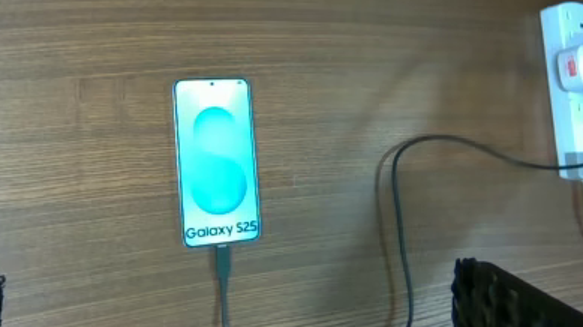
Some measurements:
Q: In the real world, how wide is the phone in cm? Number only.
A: 7.2
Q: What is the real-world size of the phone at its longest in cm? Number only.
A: 14.5
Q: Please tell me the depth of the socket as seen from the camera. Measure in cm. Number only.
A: 54.7
